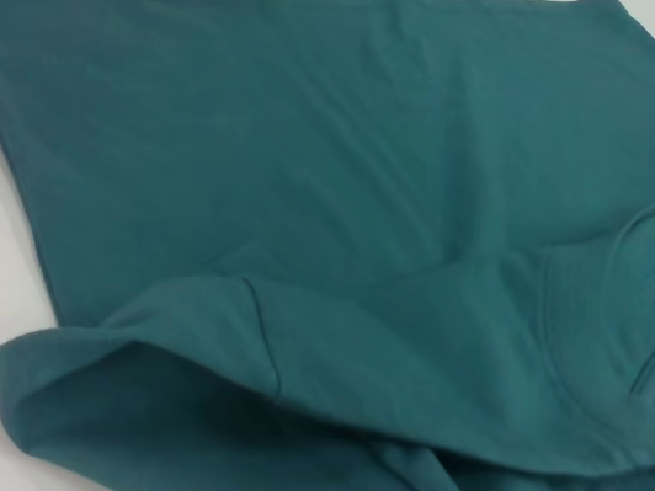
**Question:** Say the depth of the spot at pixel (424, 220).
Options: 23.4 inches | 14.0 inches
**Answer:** 14.0 inches

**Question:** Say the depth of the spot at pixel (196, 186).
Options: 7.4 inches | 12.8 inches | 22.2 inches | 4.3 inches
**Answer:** 12.8 inches

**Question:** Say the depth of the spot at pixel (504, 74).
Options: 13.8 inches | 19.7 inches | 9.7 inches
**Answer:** 19.7 inches

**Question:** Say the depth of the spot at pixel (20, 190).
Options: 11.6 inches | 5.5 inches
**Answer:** 11.6 inches

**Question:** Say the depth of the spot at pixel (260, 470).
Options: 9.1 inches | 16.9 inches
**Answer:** 9.1 inches

